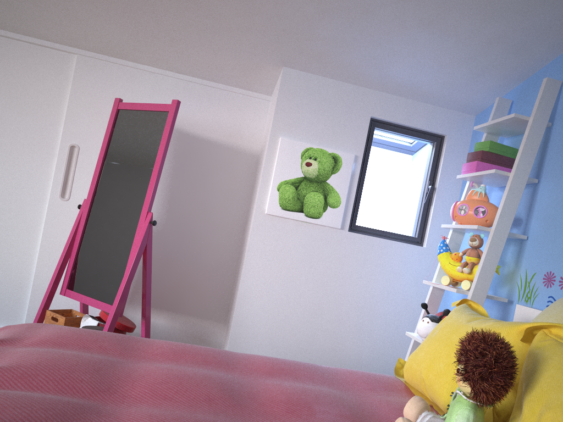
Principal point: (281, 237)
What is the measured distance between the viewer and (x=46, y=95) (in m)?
2.92

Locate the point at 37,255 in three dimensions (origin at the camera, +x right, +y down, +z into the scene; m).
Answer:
(-1.48, 0.11, 2.94)

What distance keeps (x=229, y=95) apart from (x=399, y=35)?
1160 mm

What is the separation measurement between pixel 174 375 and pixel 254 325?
4.86 feet

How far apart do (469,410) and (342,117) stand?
2024mm

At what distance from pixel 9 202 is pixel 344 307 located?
209cm

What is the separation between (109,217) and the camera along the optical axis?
102 inches

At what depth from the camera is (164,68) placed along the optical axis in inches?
117

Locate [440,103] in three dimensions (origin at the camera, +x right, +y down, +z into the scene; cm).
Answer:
(94, -80, 288)

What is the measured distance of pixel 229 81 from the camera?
9.86ft

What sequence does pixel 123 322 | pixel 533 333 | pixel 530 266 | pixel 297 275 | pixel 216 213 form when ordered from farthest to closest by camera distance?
pixel 216 213
pixel 297 275
pixel 123 322
pixel 530 266
pixel 533 333

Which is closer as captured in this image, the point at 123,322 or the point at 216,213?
the point at 123,322

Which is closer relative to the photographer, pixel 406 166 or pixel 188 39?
pixel 188 39

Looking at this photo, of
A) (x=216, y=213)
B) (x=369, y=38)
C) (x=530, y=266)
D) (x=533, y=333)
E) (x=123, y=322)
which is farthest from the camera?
(x=216, y=213)

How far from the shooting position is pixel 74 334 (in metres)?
1.55

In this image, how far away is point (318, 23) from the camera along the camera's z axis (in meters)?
2.35

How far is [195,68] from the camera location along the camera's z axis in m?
2.92

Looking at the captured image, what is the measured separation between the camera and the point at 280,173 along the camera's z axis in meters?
2.76

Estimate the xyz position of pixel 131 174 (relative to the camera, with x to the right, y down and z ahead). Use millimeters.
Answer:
(-797, -336, 2582)

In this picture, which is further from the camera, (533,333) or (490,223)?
(490,223)

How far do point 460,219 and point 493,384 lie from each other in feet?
4.75

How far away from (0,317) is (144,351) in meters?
1.86

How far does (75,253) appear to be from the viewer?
2.67m
